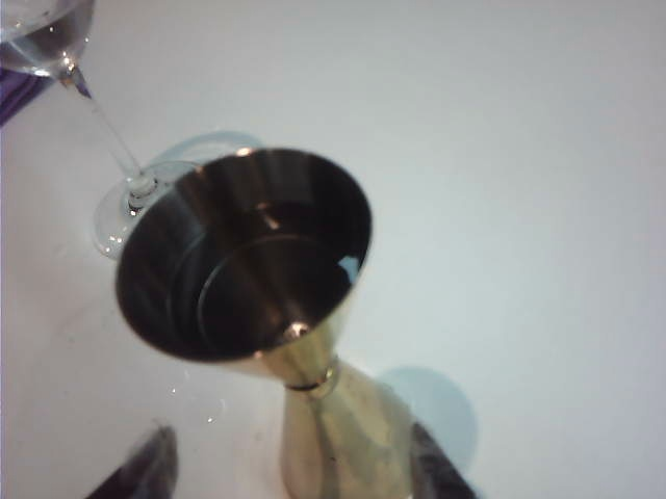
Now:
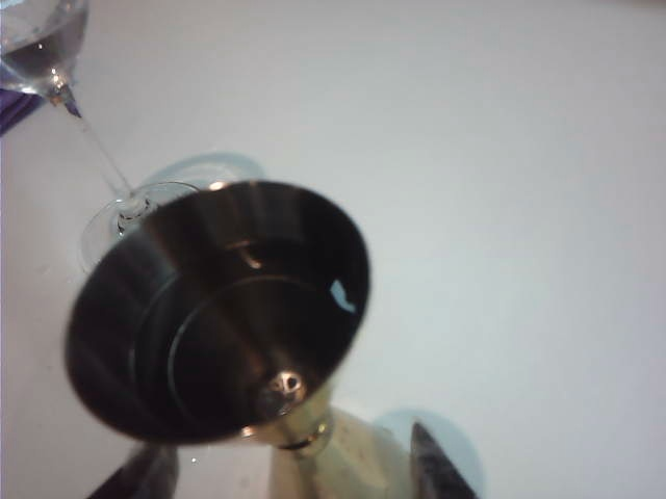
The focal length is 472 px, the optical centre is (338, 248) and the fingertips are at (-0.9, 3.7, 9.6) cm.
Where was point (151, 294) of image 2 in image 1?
[183, 249]
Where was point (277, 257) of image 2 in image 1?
[291, 218]
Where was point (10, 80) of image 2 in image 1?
[24, 63]
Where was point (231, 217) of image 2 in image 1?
[252, 181]
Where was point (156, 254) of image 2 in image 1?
[189, 212]
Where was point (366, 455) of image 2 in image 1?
[369, 401]
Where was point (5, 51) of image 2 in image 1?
[17, 35]
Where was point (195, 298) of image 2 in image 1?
[219, 255]
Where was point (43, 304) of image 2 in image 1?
[60, 280]
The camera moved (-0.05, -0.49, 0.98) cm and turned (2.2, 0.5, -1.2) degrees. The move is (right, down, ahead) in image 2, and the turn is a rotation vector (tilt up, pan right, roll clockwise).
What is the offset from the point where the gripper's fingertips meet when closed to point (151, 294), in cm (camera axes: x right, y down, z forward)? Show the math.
Match in image 1: (183, 249)
Lens distortion: small
With the camera's turn undone = (183, 249) rotated by (-2.2, -0.5, 1.2) degrees = (178, 264)
Parallax in y = 264 - 294 = -30 px
Pixels from centre = 264 - 248 = 16 px
Depth = (focal length × move down - pixels from centre × move ahead) / parallax = (472 × (-0.49) - 16 × 0.98) / (-30) = (-231.28 - 15.68) / (-30) = -246.96 / (-30) = 8.2 cm
Right of the camera = (x - centre x) × depth / focal length = (151 - 338) × 8.2 / 472 = -3.2 cm
Down from the camera = (y - centre y) × depth / focal length = (294 - 248) × 8.2 / 472 = 0.8 cm
Offset = (right, down, depth) - fingertips = (-3.2, 0.8, 8.2) - (-0.9, 3.7, 9.6) = (-2.3, -2.9, -1.4) cm
Is that point where the fingertips would close? no
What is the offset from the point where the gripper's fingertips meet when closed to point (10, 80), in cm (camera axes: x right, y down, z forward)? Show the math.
Match in image 1: (24, 63)
Lens distortion: small
With the camera's turn undone = (24, 63) rotated by (-2.2, -0.5, 1.2) degrees = (26, 76)
Parallax in x = 26 - 10 = 16 px
Pixels from centre = 26 - 338 = -312 px
Depth = (focal length × move right - pixels from centre × move ahead) / parallax = (472 × (-0.05) - (-312) × 0.98) / 16 = (-23.6 - (-305.76)) / 16 = 282.16 / 16 = 17.6 cm
Right of the camera = (x - centre x) × depth / focal length = (10 - 338) × 17.6 / 472 = -12.2 cm
Down from the camera = (y - centre y) × depth / focal length = (80 - 248) × 17.6 / 472 = -6.3 cm
Offset = (right, down, depth) - fingertips = (-12.2, -6.3, 17.6) - (-0.9, 3.7, 9.6) = (-11.3, -10.0, 8.0) cm
Is that point where the fingertips would close? no
